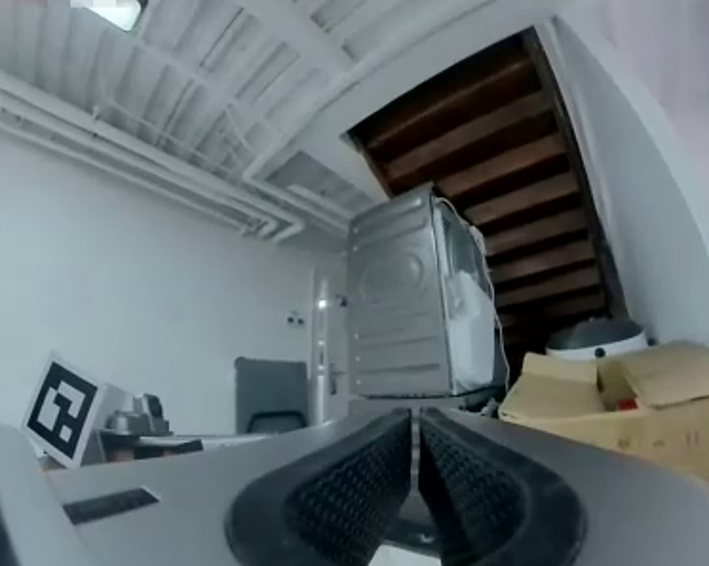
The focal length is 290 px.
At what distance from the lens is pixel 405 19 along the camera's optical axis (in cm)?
112.9

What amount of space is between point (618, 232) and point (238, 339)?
2.905 meters

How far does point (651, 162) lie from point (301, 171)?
2.213 metres

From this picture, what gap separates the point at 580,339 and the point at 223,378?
2.368 metres

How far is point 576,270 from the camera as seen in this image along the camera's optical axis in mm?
1759

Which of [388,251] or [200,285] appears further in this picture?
[200,285]

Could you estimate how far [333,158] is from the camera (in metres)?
1.855

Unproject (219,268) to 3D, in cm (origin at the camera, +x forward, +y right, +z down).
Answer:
(238.8, -112.4, -10.7)

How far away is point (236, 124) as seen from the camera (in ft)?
6.108

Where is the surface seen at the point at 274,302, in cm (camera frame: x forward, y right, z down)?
(265.8, -72.5, 18.2)

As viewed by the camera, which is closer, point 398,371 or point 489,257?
point 398,371

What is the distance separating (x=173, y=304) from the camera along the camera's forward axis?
2.082m

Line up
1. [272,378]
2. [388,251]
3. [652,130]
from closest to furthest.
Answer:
[652,130], [388,251], [272,378]

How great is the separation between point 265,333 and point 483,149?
2233mm

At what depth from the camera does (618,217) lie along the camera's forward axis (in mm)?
1206

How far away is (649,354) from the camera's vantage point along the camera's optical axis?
570 millimetres

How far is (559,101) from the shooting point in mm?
1187

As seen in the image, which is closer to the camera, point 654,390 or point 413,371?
point 654,390

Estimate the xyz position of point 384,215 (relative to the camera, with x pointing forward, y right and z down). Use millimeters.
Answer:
(1253, 129, -300)

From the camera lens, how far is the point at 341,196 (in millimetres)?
2481

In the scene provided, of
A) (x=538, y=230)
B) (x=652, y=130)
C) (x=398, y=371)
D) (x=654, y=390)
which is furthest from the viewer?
(x=538, y=230)

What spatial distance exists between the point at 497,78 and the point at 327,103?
37.53 inches

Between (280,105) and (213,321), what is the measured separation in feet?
5.404
